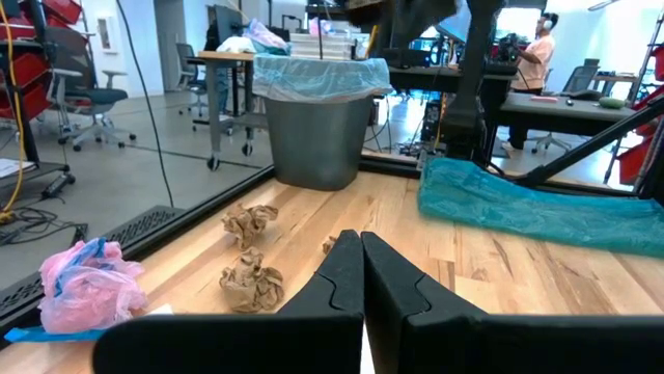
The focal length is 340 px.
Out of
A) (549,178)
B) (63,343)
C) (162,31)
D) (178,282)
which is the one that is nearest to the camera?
(63,343)

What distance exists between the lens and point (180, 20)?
17.161ft

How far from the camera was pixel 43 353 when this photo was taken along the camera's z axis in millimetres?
273

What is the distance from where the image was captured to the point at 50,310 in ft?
0.880

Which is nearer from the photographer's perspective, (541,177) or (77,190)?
(541,177)

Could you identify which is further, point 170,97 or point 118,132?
point 170,97

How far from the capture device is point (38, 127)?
13.053 feet

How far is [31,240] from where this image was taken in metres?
1.925

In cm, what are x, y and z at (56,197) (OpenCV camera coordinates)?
(-209.4, 5.3, 250.3)

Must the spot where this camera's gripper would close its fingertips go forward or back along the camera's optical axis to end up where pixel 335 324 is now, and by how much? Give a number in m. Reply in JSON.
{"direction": "back", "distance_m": 0.075}

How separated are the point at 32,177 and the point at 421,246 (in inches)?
127.38

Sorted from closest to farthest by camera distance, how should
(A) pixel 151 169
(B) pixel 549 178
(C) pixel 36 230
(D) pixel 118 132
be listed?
1. (B) pixel 549 178
2. (C) pixel 36 230
3. (A) pixel 151 169
4. (D) pixel 118 132

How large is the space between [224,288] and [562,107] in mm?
1162

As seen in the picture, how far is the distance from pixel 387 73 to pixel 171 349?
579mm

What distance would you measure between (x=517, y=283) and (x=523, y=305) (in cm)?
4.7

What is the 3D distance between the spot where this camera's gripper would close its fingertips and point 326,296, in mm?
47

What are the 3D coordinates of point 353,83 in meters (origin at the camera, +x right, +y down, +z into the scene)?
(0.030, -0.171, 0.537)

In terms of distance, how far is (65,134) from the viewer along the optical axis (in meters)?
3.710

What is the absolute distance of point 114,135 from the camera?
400.2 centimetres

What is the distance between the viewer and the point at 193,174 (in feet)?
10.093

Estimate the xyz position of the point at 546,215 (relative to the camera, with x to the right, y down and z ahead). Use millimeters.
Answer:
(378, 44, 596)

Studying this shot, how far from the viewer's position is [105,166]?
10.490 feet

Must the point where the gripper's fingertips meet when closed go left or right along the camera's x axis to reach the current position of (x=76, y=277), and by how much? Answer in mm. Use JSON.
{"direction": "left", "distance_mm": 220}

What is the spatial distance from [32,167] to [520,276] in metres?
3.477

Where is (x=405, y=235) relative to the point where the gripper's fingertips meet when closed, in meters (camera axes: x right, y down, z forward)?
(0.099, 0.050, 0.412)

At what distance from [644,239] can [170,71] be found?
622.8 centimetres
